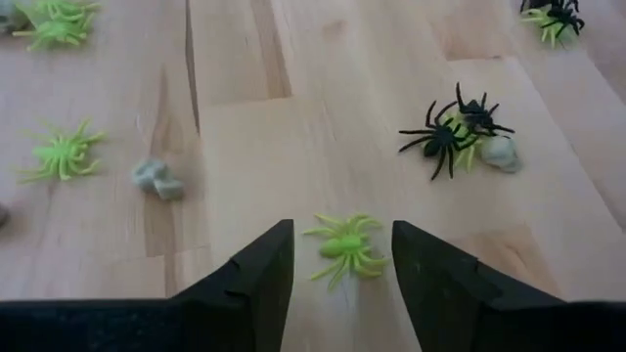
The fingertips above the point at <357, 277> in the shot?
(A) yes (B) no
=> A
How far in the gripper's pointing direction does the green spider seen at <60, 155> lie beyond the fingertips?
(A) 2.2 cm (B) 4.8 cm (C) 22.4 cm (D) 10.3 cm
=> A
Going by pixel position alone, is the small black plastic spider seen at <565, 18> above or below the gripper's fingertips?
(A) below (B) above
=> B
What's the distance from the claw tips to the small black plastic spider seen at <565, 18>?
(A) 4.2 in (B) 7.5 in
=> B
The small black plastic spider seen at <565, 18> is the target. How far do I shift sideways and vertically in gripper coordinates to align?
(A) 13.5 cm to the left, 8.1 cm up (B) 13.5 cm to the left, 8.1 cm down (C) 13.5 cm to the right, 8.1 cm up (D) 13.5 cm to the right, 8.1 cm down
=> C
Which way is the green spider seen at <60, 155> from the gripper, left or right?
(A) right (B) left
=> B
